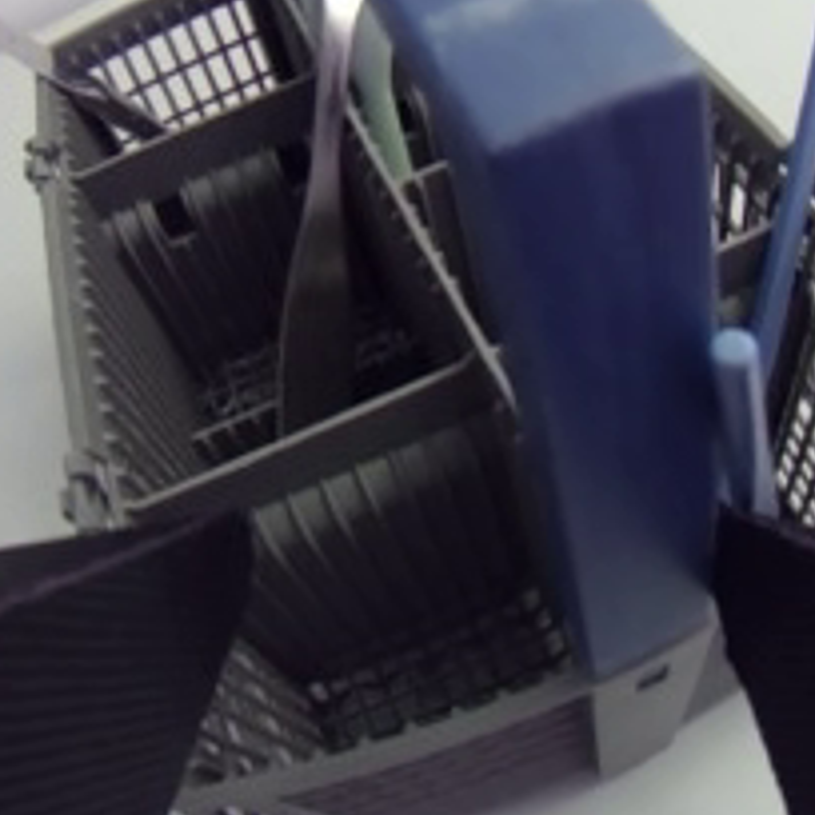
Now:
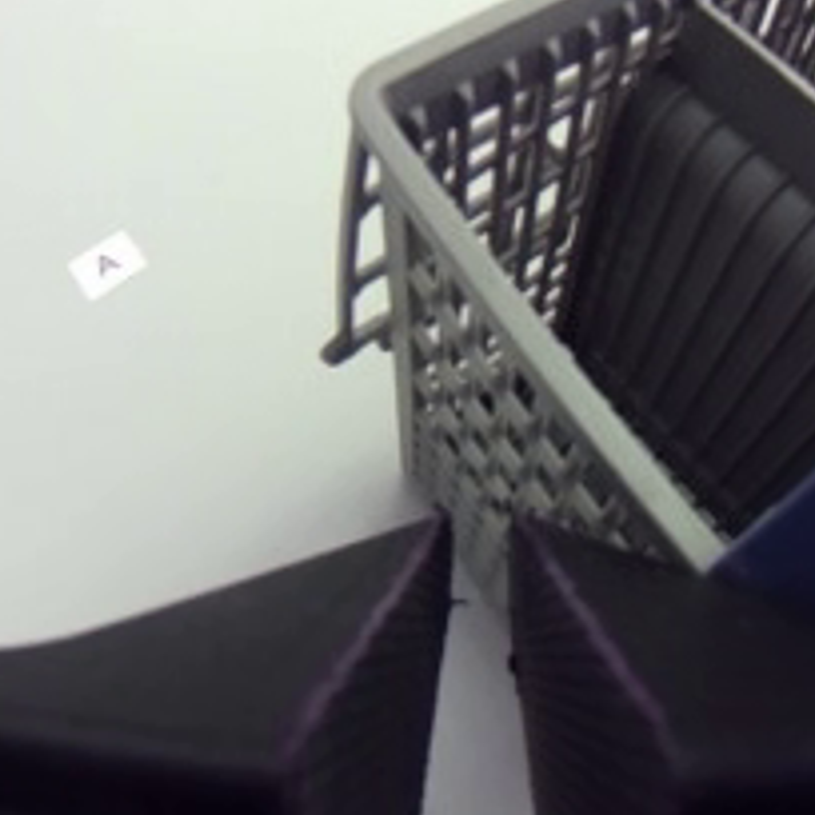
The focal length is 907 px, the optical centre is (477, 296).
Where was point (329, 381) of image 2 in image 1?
hidden
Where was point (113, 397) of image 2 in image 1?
hidden
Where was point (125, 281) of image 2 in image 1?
hidden
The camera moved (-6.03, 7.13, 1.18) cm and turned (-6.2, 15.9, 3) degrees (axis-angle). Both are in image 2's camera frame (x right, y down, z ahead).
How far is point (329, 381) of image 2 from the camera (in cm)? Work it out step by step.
In image 1: hidden, so can't triangulate
Depth by eye ≈ 21.1 cm
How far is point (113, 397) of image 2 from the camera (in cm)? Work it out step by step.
In image 1: hidden, so can't triangulate
Depth by eye ≈ 20.6 cm
